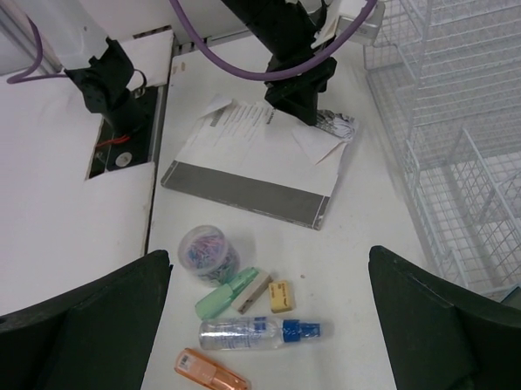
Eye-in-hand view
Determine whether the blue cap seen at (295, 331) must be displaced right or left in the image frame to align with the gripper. left
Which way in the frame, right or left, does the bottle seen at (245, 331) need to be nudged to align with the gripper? right
